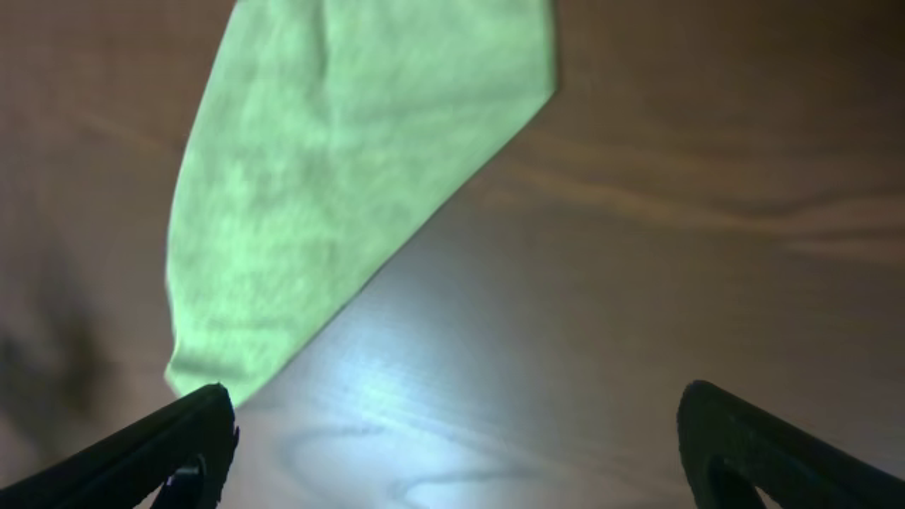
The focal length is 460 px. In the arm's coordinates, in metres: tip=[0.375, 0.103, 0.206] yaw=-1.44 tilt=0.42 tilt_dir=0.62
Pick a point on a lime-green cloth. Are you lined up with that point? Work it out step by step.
Lime-green cloth: pixel (372, 94)
Going straight down, the gripper lands at: (516, 285)
Error right in the picture ≈ -0.100 m
Error up in the picture ≈ 0.130 m
Picture right, in the arm's axes = (cos(yaw), sin(yaw)) = (cos(-1.44), sin(-1.44)) = (0.130, -0.991)
Picture up, in the arm's axes = (-sin(yaw), cos(yaw)) = (0.991, 0.130)
Move = error right × picture right + error up × picture up = -0.100 × (0.130, -0.991) + 0.130 × (0.991, 0.130) = (0.116, 0.116) m
Goal = tip + move = (0.375, 0.103) + (0.116, 0.116) = (0.491, 0.219) m
Distance to move = √(0.116² + 0.116²) = 0.164 m
Lined up (within 0.02 m)? 0.164 ≥ 0.02, so no
